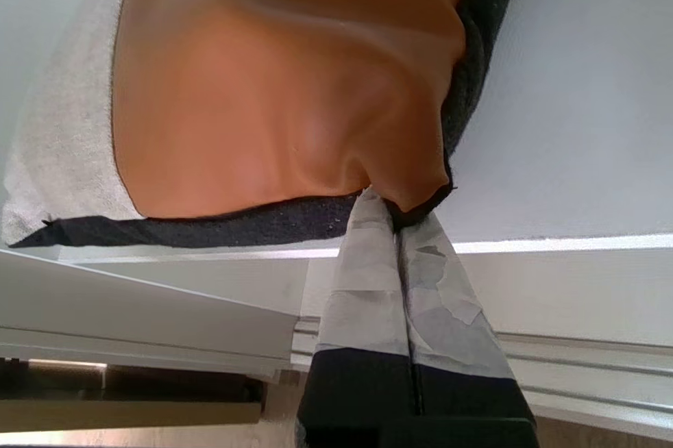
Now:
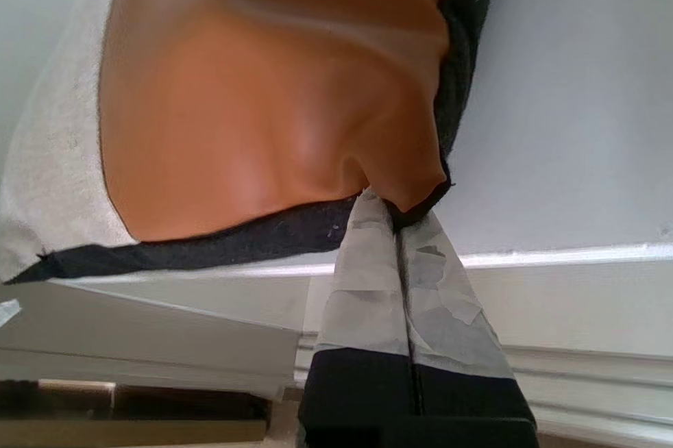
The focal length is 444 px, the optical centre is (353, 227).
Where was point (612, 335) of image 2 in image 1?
[609, 323]
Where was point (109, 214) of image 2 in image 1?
[117, 188]
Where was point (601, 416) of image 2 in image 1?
[595, 401]
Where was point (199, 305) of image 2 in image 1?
[195, 287]
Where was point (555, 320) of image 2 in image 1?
[553, 307]
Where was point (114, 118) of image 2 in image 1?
[124, 90]
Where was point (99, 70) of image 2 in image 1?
[108, 39]
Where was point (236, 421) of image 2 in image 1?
[228, 403]
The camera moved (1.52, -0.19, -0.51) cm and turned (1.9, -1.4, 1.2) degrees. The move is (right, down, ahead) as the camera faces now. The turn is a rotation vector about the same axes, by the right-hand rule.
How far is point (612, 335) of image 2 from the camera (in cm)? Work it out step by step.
Match in image 1: (609, 323)
Lens distortion: small
With the camera's turn undone = (609, 323) rotated by (-1.9, 1.4, -1.2) degrees = (628, 334)
Shift in x = 628 − 612 = 16 px
Pixels from centre = 628 − 353 = 275 px
Depth = (focal length × move right − pixels from centre × move ahead) / shift = (444 × 1.52 − 275 × (-0.51)) / 16 = (674.88 − (-140.25)) / 16 = 815.13 / 16 = 50.9 cm
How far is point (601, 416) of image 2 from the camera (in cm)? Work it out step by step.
Match in image 1: (595, 401)
Lens distortion: small
With the camera's turn undone = (595, 401) rotated by (-1.9, 1.4, -1.2) degrees = (617, 415)
Shift in x = 617 − 601 = 16 px
Pixels from centre = 617 − 353 = 264 px
Depth = (focal length × move right − pixels from centre × move ahead) / shift = (444 × 1.52 − 264 × (-0.51)) / 16 = (674.88 − (-134.64)) / 16 = 809.52 / 16 = 50.6 cm
